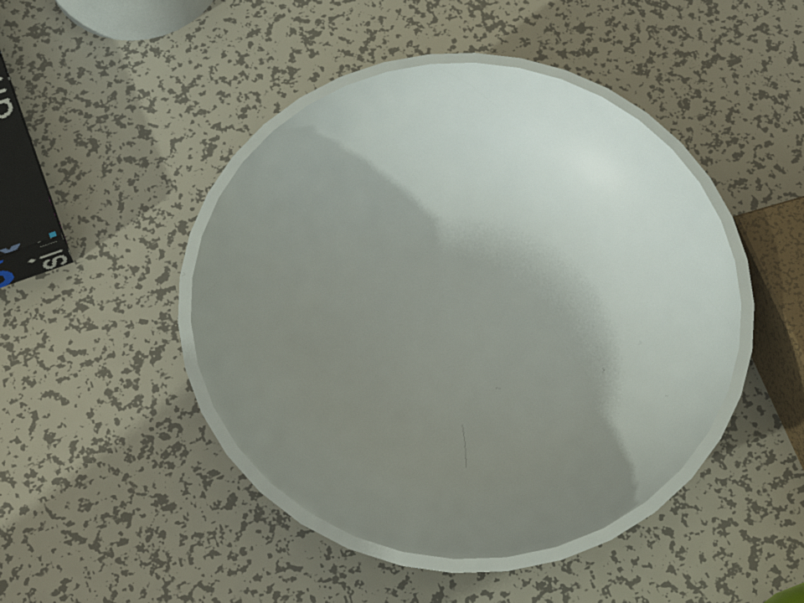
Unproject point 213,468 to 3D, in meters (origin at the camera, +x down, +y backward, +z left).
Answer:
(0.041, -0.361, 0.046)

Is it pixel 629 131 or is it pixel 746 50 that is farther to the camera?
pixel 746 50

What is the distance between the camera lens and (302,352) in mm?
368

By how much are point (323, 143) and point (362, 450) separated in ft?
0.260

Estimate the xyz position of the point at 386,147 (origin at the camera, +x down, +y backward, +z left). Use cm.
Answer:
(-4.0, -38.2, 0.4)

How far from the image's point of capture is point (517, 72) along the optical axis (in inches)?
14.62

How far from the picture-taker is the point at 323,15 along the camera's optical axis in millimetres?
420

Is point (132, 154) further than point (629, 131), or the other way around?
point (132, 154)

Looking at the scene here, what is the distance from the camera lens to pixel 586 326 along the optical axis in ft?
1.222

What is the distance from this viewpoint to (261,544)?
35.3 cm

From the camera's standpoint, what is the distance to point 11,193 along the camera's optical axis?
1.242 feet

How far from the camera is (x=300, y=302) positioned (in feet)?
1.223

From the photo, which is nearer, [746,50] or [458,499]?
[458,499]

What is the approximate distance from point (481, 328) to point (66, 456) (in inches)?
4.27

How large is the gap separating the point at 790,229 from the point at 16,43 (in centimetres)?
21.9

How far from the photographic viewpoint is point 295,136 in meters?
0.369
